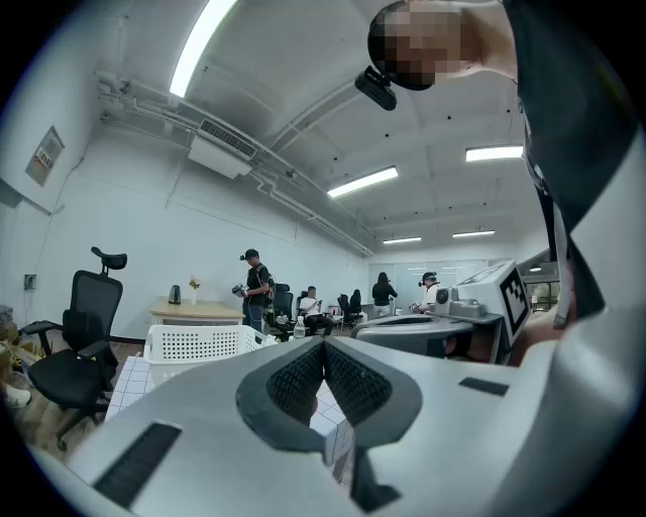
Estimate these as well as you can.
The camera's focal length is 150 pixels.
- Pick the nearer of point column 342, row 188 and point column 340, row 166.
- point column 342, row 188
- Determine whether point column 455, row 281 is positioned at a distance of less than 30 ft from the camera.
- yes
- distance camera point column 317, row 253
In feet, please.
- 14.0 ft
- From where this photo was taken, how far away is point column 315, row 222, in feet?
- 12.6 ft
